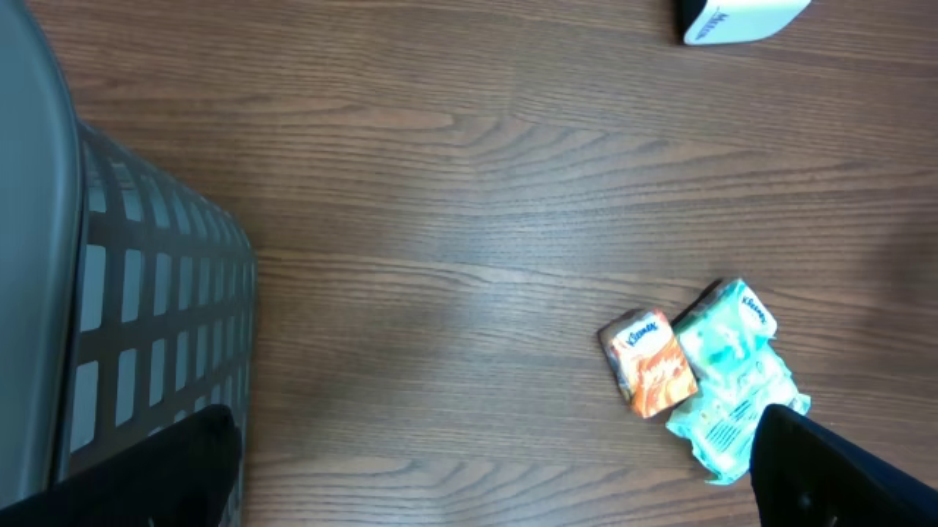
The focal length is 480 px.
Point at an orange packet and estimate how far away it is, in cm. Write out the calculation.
Pixel: (639, 343)
Edge pixels: (618, 375), (679, 344)
Size in pixels = sqrt((679 - 618)^2 + (375 - 344)^2) = 68 px
Physical size: about 5.5 cm
Distance = focal length * physical size / size in pixels = 480 * 5.5 / 68 = 38.8 cm
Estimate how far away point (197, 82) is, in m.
0.38
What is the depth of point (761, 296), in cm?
41.7
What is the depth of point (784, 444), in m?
0.08
